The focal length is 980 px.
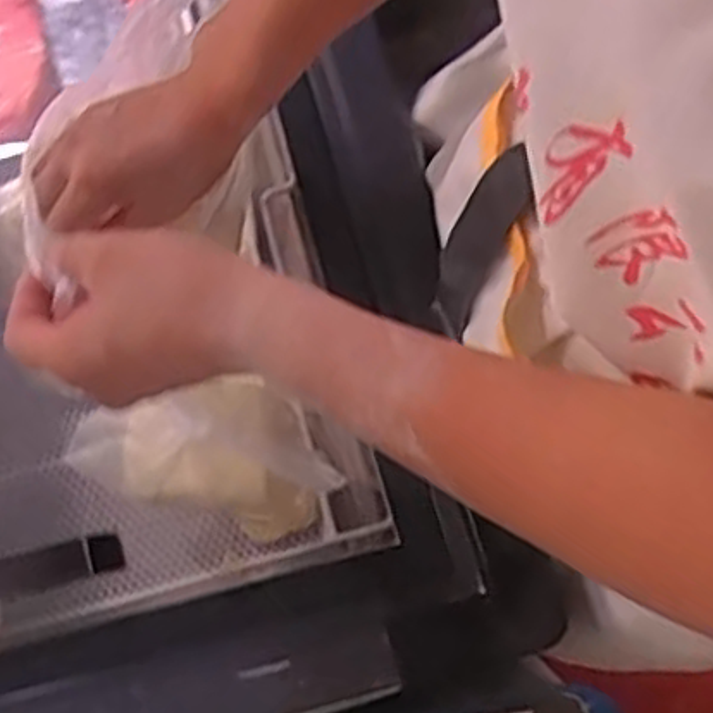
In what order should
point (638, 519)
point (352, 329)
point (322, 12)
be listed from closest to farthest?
point (638, 519) < point (352, 329) < point (322, 12)

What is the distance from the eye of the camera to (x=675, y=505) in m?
0.352

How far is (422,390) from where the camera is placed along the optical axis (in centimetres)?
38.1

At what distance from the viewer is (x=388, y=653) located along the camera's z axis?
2.092 ft

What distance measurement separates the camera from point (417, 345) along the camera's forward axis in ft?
1.276

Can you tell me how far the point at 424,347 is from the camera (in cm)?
38.8

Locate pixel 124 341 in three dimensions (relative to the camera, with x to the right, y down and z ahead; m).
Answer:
(-0.100, -0.006, 0.418)

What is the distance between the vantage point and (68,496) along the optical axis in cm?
97.6

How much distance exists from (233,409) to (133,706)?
7.92 inches

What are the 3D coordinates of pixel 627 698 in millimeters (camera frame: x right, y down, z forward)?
(343, 437, 1302)

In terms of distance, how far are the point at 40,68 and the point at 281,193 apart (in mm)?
422

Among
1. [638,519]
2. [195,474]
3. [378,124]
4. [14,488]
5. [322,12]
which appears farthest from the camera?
[14,488]

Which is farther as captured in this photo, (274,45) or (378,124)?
(378,124)

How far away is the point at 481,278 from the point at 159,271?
212 millimetres

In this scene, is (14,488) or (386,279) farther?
(14,488)

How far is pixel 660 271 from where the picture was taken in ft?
1.248

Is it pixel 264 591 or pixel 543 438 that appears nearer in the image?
pixel 543 438

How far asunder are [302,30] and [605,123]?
0.838 ft

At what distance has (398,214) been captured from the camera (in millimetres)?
733

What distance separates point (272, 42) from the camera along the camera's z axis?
557 mm

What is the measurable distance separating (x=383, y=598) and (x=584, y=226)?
0.356 m

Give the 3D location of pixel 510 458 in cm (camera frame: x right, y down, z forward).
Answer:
(5.6, 3.8, 37.1)

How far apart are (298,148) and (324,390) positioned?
0.371 m
